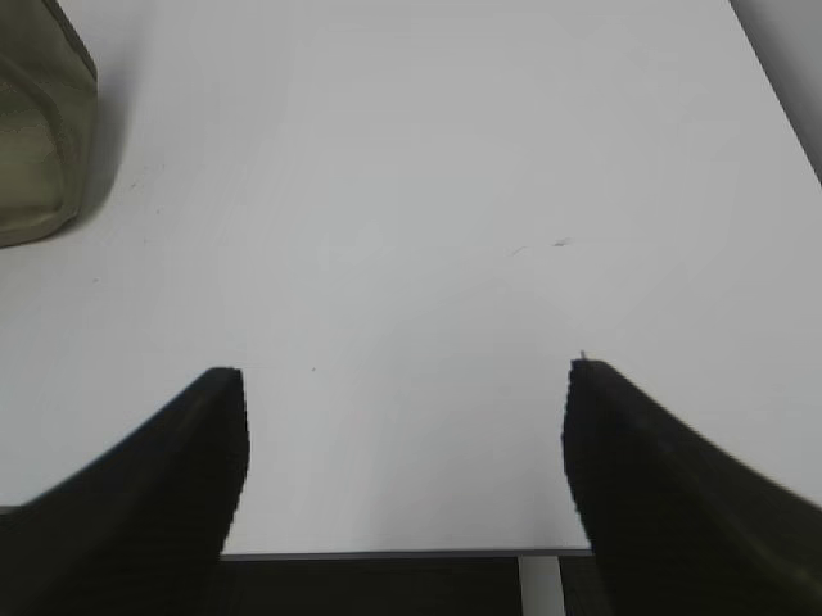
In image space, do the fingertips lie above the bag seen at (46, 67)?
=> No
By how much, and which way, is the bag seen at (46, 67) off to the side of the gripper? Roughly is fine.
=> Left 8 inches
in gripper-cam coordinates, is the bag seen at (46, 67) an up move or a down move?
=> Up
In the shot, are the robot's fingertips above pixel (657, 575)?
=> Yes
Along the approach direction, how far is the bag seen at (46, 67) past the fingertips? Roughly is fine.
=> Approximately 11 inches
